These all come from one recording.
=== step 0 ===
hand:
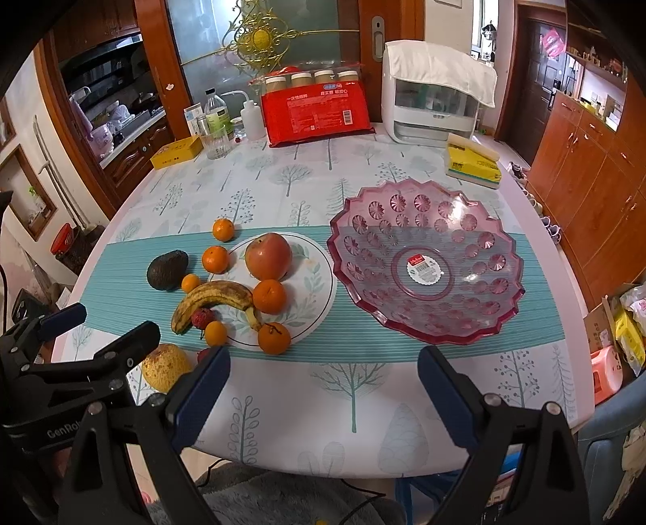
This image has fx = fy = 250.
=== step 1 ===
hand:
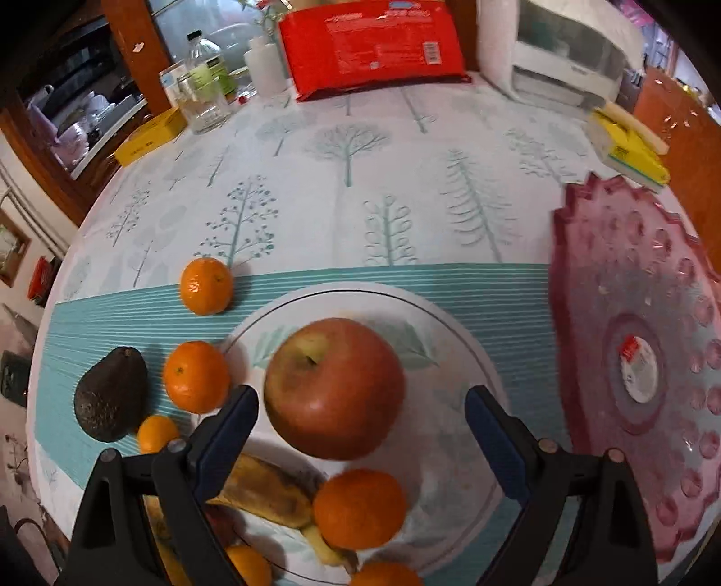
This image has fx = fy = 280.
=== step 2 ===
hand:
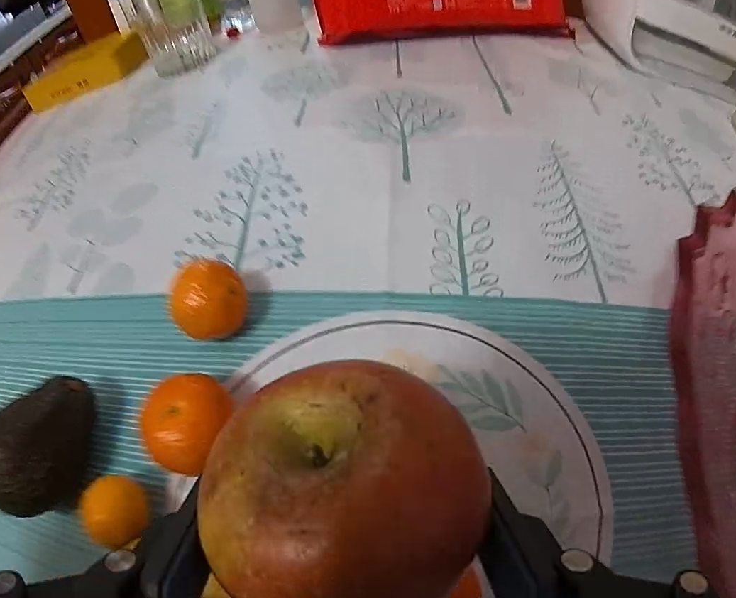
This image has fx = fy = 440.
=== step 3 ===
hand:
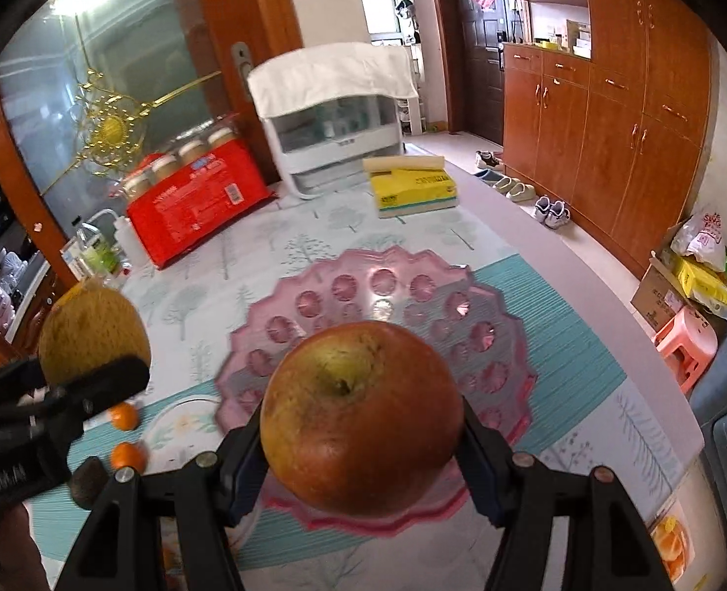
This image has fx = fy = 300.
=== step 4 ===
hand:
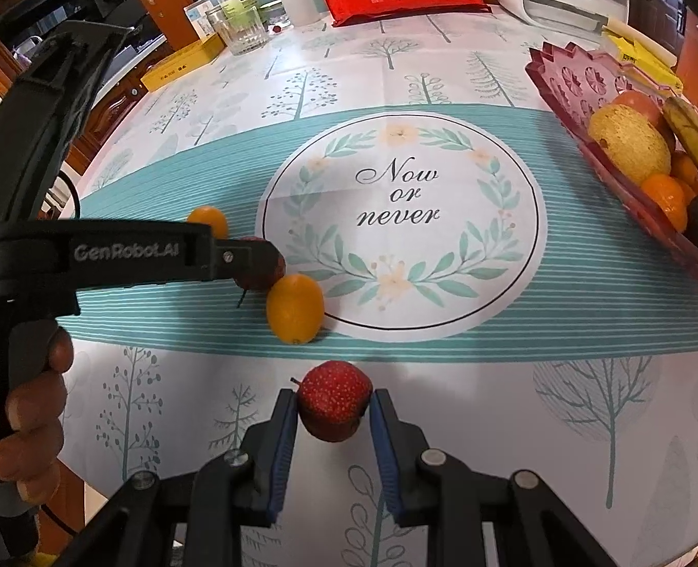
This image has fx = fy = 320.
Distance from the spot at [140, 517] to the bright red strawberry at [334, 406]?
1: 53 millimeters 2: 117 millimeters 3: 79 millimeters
3: 79 millimeters
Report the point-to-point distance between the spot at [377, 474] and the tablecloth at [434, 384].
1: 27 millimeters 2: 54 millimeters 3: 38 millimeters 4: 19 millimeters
2: 54 millimeters
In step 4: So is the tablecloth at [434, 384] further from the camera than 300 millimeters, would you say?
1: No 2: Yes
1: No
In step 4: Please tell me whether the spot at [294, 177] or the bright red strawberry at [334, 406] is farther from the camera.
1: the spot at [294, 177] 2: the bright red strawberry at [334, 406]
1: the spot at [294, 177]
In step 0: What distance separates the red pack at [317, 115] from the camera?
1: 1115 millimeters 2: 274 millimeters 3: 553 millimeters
3: 553 millimeters
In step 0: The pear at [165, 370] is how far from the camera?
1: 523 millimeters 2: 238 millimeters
2: 238 millimeters
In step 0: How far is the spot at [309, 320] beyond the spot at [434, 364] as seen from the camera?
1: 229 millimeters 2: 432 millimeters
1: 229 millimeters
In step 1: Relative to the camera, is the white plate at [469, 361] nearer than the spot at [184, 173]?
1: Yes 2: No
1: Yes
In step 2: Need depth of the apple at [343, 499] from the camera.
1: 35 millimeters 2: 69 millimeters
2: 69 millimeters
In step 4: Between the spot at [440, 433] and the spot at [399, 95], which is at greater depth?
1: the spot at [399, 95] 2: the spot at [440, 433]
1: the spot at [399, 95]
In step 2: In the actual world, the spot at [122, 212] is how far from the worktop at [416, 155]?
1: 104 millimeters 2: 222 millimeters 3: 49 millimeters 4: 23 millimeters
2: 222 millimeters
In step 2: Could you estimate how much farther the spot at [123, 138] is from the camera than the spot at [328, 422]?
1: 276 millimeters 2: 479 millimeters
1: 276 millimeters
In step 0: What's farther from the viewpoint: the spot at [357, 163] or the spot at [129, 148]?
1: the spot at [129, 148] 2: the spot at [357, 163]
1: the spot at [129, 148]
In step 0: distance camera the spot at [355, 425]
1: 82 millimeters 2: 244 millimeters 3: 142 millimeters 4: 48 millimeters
2: 244 millimeters
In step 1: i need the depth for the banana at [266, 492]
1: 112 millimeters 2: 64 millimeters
1: 112 millimeters
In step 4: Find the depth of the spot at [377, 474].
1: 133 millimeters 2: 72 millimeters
1: 133 millimeters
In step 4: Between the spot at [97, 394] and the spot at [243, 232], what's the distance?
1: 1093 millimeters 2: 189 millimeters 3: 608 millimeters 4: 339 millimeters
2: 189 millimeters
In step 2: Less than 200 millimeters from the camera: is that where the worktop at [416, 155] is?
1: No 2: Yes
1: No
